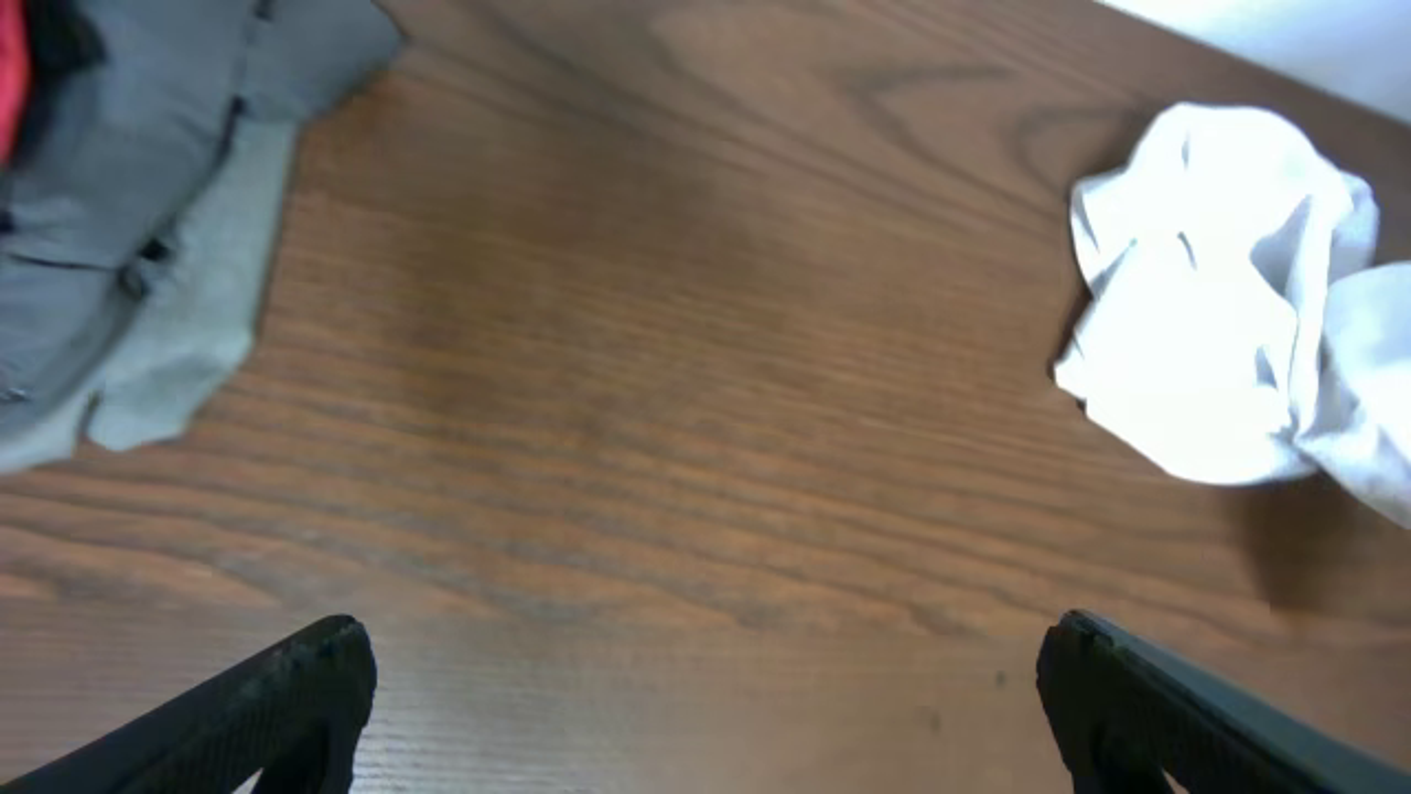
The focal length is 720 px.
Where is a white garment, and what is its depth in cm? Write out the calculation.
Pixel: (1237, 360)
Endpoints: (1228, 484), (1267, 114)
Size in pixels = √((1267 - 1228)² + (484 - 114)²) = 372 px
Physical size ≈ 19.6 cm
Distance from the camera = focal length × physical size / size in pixels = 720 × 19.6 / 372 = 37.9 cm
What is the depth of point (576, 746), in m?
0.257
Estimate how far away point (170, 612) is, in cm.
22.4
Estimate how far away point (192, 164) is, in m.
0.220
